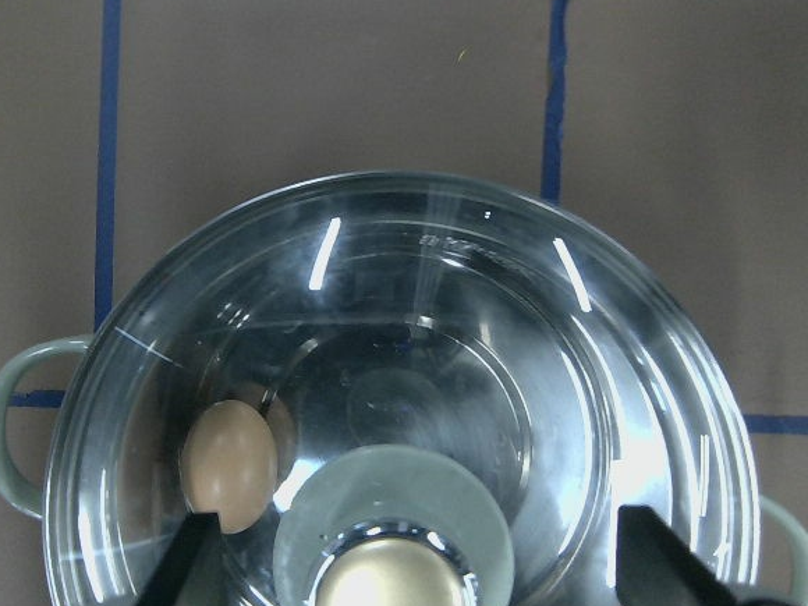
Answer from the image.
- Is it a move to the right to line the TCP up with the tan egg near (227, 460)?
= No.
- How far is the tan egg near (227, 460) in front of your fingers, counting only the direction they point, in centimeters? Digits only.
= 11.5
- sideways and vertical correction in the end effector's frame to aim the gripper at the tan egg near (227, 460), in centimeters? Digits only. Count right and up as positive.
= [-7.1, -2.8]
